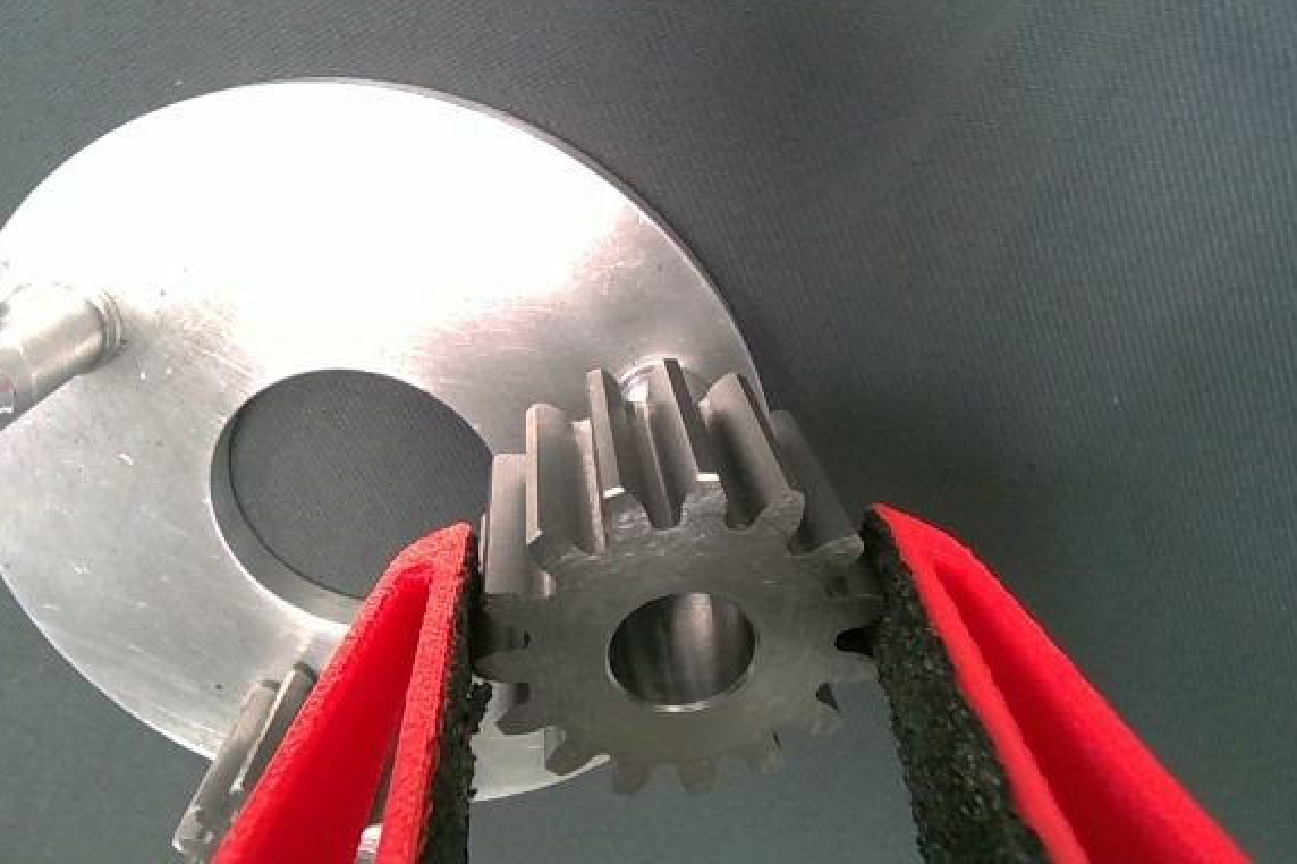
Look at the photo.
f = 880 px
Q1. 3 inches wide hole, the gear pass or not
[A] Yes
[B] No
A1. A

Q2. Roughly how far is the silver disc at pixel 277,230 from the gear at pixel 660,502 in the actual scene?
[A] 0.9 inches
[B] 2.9 inches
[C] 0.5 inches
[D] 1.7 inches
A2. B

Q3. How far does the silver disc lie from the point of view of this shot?
[A] 2.5 inches
[B] 5.0 inches
A3. B

